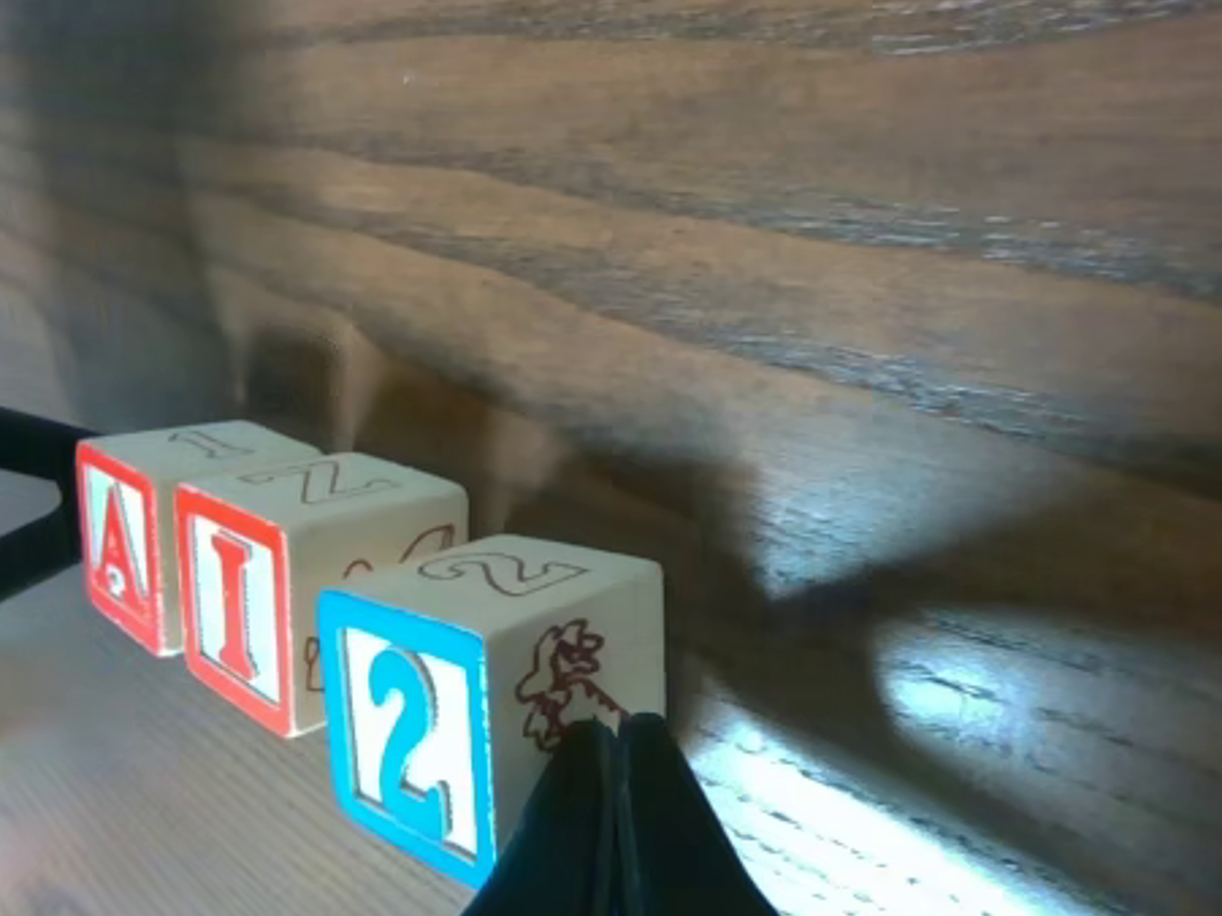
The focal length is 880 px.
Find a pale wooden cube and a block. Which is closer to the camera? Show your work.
Pale wooden cube: at (134, 467), depth ≈ 13.3 cm
Block: at (494, 643), depth ≈ 8.6 cm
Comparison: 8.6 < 13.3
Closer: block
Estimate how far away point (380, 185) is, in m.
0.131
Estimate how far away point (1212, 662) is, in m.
0.072
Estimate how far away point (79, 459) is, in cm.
14.5
